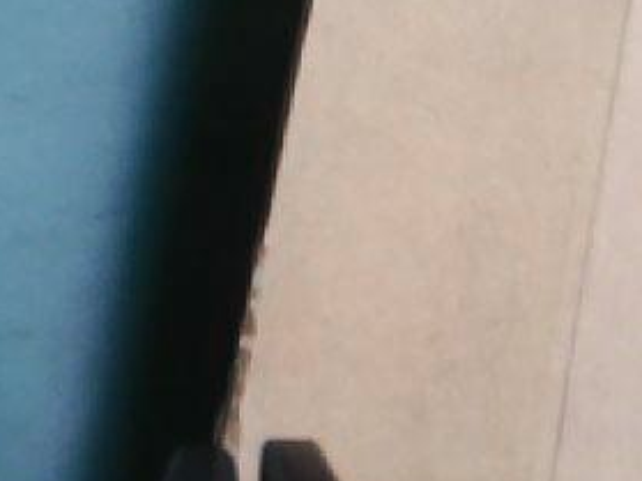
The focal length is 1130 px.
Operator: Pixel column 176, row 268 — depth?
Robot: Around 20.5cm.
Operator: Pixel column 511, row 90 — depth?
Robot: Around 24.5cm.
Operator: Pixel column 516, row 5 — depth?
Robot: Around 24.6cm.
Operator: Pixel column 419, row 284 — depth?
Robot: Around 23.5cm.
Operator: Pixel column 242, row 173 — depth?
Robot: Around 21.2cm.
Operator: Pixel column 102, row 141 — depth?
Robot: Around 19.7cm.
